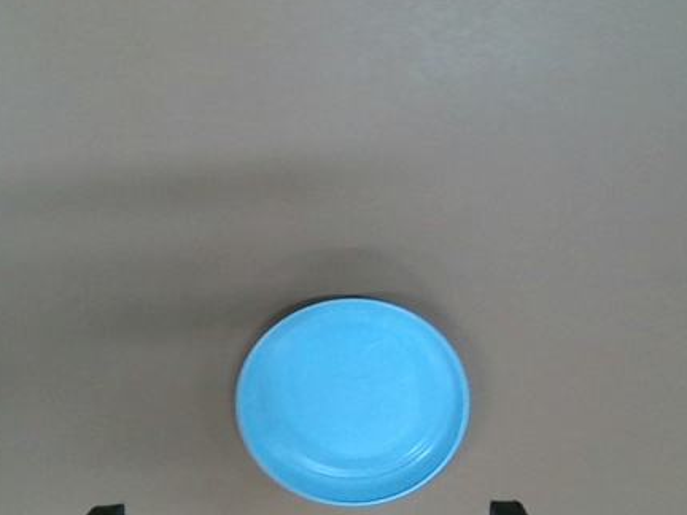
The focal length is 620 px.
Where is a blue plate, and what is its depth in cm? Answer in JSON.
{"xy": [353, 391], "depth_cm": 54.6}
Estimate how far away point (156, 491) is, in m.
0.581
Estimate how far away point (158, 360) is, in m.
0.540
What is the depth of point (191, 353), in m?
0.539
